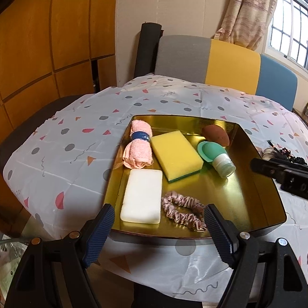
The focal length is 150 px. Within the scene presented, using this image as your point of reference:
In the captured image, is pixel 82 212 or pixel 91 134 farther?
pixel 91 134

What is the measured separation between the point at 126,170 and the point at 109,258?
0.16 meters

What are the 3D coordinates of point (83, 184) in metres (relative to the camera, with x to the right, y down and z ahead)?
(-0.137, 0.056, 0.252)

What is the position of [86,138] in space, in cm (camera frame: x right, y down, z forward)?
(-18.1, -4.5, 36.2)

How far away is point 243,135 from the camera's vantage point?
0.30 m

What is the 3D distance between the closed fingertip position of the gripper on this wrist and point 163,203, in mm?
91

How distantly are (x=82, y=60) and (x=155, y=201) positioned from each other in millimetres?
1141

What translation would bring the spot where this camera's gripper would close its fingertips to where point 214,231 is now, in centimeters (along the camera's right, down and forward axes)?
(3.7, 0.7, -4.5)

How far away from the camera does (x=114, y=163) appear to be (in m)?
0.22

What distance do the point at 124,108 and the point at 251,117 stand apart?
0.54 m

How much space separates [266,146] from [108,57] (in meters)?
1.39

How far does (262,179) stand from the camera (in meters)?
0.22

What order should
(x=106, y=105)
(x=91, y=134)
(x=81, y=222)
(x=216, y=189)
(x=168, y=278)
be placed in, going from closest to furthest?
1. (x=168, y=278)
2. (x=81, y=222)
3. (x=216, y=189)
4. (x=91, y=134)
5. (x=106, y=105)

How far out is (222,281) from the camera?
0.13 m

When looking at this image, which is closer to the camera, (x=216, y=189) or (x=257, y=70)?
(x=216, y=189)

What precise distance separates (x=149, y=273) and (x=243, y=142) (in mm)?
335

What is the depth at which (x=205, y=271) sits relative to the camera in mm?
143

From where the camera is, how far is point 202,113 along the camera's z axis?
18.54 inches

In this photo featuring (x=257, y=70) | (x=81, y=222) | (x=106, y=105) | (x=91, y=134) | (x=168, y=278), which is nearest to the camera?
(x=168, y=278)

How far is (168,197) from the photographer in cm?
21.6

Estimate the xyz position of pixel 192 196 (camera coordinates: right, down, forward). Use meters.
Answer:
(0.066, 0.073, 0.237)

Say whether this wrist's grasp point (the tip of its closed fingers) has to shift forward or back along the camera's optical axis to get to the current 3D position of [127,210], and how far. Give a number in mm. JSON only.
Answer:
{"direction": "forward", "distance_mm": 69}

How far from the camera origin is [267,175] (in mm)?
130

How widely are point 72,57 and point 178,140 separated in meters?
1.00

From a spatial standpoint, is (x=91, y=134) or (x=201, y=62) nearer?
(x=91, y=134)

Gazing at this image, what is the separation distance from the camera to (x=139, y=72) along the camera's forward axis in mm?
1087

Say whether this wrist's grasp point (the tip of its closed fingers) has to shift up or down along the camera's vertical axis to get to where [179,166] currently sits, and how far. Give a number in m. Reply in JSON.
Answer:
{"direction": "up", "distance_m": 0.024}
